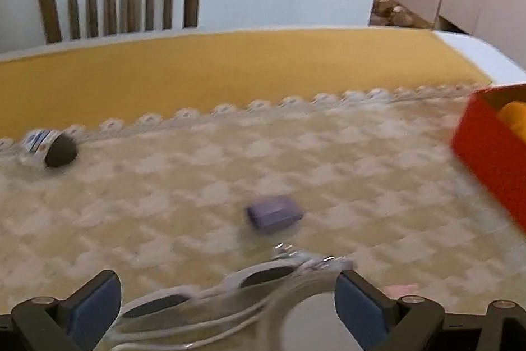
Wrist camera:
Give the depth of the small purple block @ <271, 214> relative to the camera.
28.1 cm

What is the distance between the camera and the red box @ <520, 178>?
29.2 cm

How far do you reckon the small purple block @ <271, 214> is from the red box @ <520, 178>?
21.9 cm

Looking at the small purple block @ <271, 214>, how wide is it?
2.3 cm

